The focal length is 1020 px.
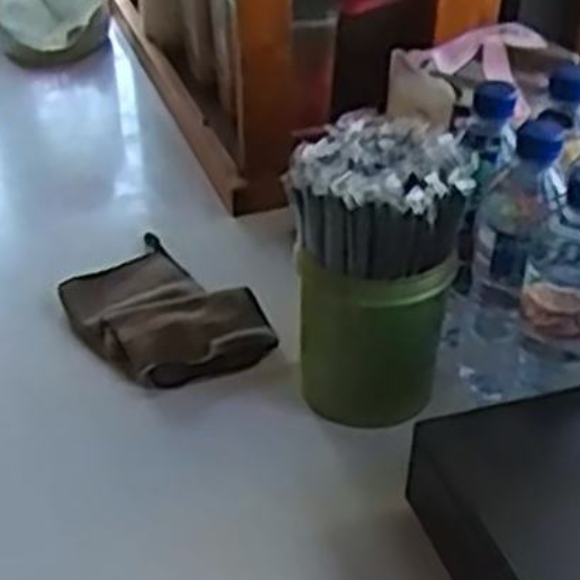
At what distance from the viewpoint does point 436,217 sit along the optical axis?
69.7cm

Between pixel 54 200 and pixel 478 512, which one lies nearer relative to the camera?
pixel 478 512

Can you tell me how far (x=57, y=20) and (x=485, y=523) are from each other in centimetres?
92.0

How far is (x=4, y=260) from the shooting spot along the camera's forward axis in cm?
95.9

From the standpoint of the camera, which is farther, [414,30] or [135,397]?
[414,30]

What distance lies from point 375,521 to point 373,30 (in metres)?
0.528

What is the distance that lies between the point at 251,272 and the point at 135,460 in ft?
1.071

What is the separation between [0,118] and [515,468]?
0.801 metres

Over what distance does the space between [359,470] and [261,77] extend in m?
0.401

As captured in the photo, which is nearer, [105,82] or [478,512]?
[478,512]

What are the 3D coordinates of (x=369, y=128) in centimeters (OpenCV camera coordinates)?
(5.6, -11.4, 75.0)

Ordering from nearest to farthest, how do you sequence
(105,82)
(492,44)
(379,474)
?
(379,474) < (492,44) < (105,82)

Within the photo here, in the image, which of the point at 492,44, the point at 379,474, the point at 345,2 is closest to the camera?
the point at 379,474

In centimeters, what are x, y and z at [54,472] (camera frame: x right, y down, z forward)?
(-18.0, 13.9, 75.8)

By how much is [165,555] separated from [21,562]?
0.101 metres

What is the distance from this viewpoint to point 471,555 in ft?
2.242

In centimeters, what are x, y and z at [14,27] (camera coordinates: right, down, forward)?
(-34.6, -32.7, 131.0)

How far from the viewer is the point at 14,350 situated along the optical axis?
0.851 metres

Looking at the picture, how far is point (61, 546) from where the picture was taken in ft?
2.311

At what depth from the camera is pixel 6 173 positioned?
109.7 cm

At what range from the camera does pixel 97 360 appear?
0.843 meters

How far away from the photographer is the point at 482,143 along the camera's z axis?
76.2 cm

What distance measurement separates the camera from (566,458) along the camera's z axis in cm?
68.0
